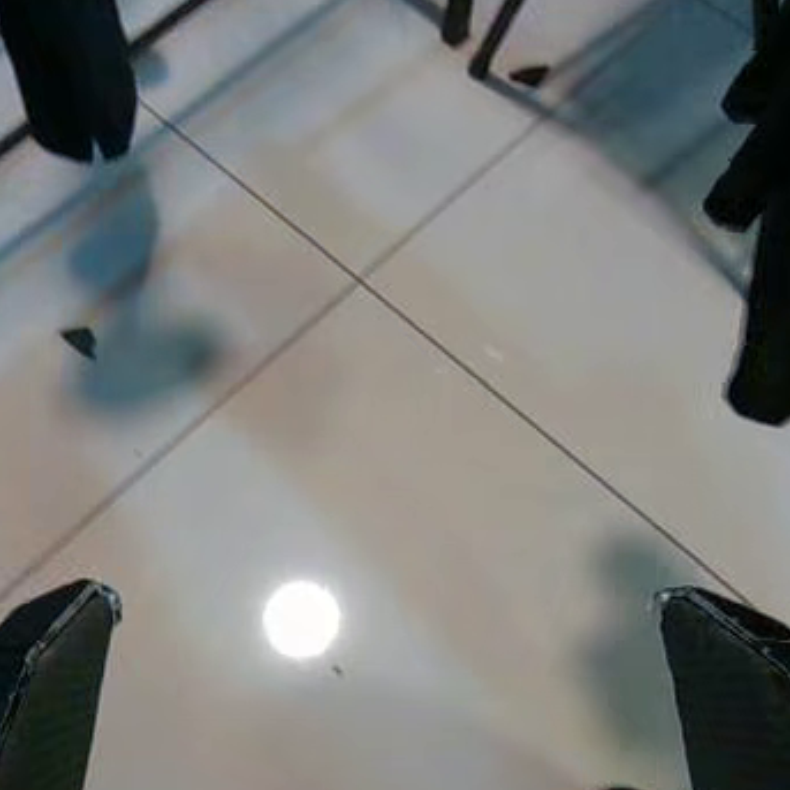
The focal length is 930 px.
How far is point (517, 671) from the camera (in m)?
0.762
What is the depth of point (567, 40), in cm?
101.4
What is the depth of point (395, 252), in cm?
91.2
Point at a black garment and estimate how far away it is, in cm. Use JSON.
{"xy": [90, 84], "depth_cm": 65.5}
